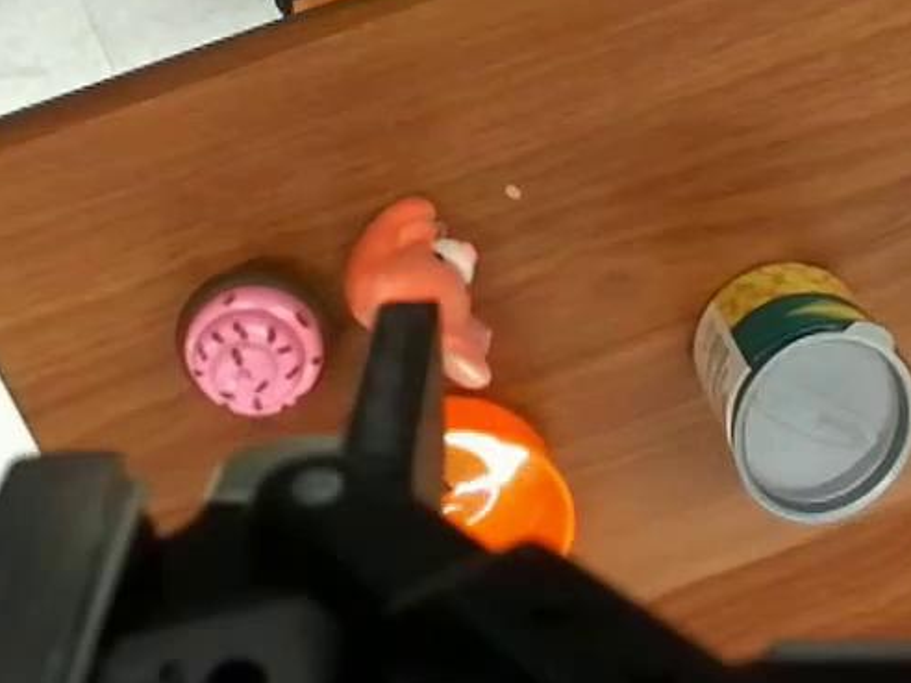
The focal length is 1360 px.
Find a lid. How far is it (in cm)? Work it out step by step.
Location: (824, 424)
Opposite edges: (749, 484), (902, 365)
Span in the image = sqrt((902 - 749)**2 + (484 - 365)**2) = 194 px
Actual span ~ 6.5 cm
Distance from the camera = focal length * actual span / span in the image = 1360 * 6.5 / 194 = 45.6 cm
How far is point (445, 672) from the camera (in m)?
0.090
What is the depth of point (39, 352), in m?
0.477
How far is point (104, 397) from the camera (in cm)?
48.3
